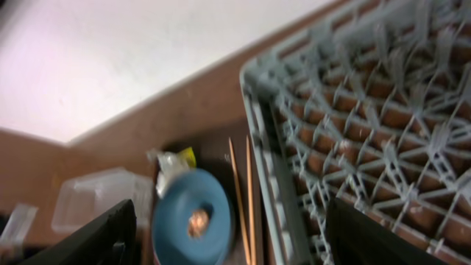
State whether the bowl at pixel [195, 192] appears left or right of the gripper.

Left

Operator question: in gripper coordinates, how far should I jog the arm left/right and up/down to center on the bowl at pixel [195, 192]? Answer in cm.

Left by 8.3 cm, then down by 26.1 cm

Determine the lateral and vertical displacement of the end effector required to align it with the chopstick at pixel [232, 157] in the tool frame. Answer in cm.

Left by 0.3 cm, then down by 18.3 cm

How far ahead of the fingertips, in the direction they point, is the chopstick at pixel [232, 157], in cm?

35.7 cm

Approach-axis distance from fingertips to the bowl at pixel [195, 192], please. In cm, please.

34.0 cm

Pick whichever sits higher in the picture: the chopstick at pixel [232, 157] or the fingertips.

The chopstick at pixel [232, 157]

